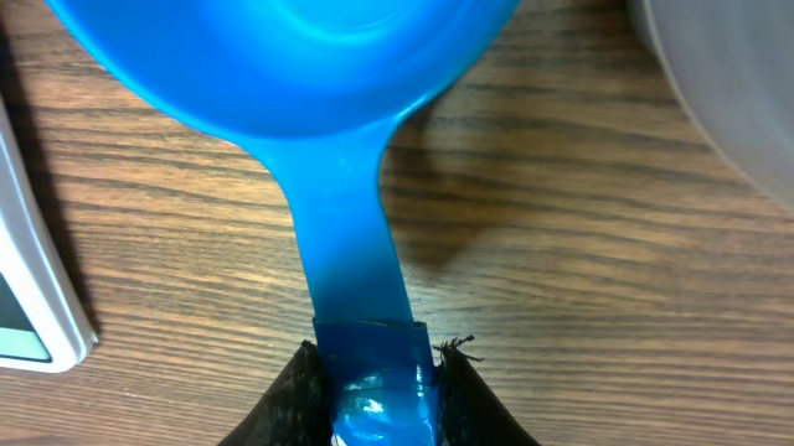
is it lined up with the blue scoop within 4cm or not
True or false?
False.
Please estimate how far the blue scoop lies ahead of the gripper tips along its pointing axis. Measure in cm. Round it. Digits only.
2
